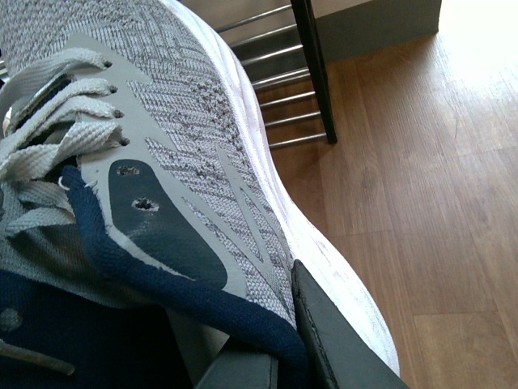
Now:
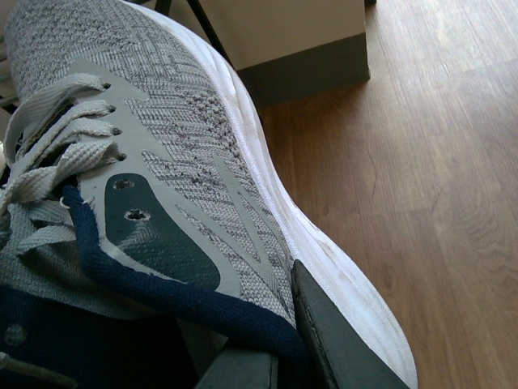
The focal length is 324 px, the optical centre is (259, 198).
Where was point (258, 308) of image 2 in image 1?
on the gripper
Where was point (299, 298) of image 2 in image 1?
on the gripper
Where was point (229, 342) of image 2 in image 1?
on the gripper
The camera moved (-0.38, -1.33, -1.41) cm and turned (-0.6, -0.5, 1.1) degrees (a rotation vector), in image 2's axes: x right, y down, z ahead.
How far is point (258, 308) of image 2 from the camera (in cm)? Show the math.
In image 1: it moves with the camera, so can't triangulate
Depth ≈ 6.4 cm
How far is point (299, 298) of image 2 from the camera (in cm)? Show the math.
In image 1: it moves with the camera, so can't triangulate
Depth ≈ 7.8 cm
